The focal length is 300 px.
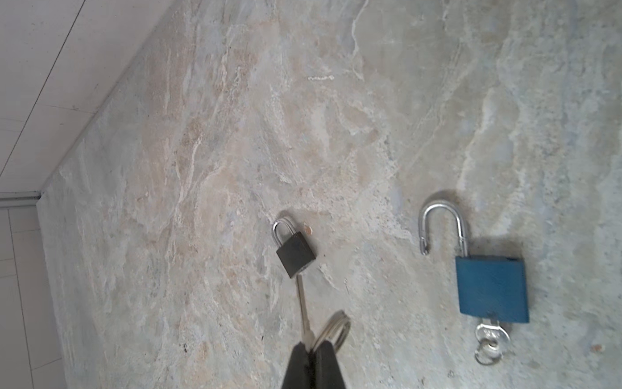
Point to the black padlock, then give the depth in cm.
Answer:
(295, 254), 27.6 cm

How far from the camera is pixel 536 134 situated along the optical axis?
183mm

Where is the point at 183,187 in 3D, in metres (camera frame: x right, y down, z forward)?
(-0.167, -0.008, 0.387)

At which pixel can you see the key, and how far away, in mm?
[303,304], 285 mm

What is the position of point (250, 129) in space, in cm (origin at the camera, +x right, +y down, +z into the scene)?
(-6.5, -6.4, 31.5)

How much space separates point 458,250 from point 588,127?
9.8cm

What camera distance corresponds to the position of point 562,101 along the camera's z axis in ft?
0.575

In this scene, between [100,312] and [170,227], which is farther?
[100,312]

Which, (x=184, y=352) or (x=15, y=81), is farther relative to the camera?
(x=15, y=81)

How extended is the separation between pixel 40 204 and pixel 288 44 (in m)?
0.782

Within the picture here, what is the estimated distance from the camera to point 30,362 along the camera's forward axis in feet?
2.252

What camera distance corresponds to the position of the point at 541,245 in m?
0.185

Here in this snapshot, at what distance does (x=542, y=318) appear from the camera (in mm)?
186

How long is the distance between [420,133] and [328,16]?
12.7 centimetres

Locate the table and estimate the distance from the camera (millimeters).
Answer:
(402, 39), 223 millimeters

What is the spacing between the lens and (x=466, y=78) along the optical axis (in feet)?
0.661

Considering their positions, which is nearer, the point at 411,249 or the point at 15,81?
the point at 411,249

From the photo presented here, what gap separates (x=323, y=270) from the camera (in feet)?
0.896

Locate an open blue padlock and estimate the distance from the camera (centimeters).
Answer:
(492, 290), 18.9 centimeters

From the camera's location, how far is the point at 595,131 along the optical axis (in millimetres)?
168

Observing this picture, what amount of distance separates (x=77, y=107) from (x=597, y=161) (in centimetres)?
69.5
